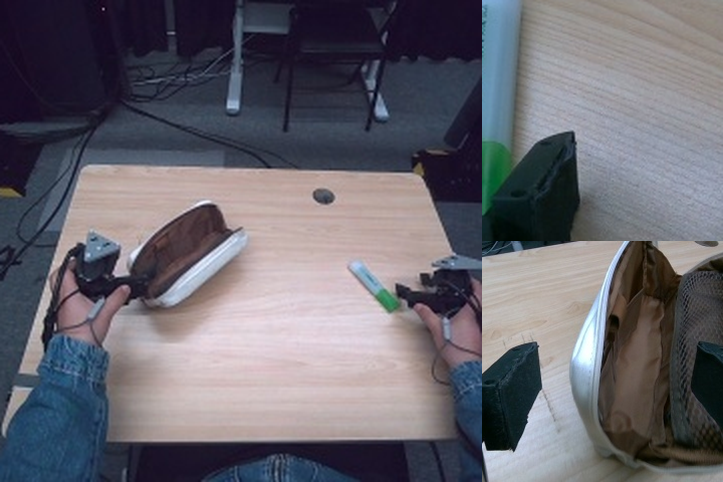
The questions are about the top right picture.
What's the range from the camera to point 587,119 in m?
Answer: 0.124 m or so.
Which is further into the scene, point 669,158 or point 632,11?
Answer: I think point 632,11.
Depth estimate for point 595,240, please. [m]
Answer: Somewhere near 0.101 m.
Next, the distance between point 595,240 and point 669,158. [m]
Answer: roughly 0.035 m
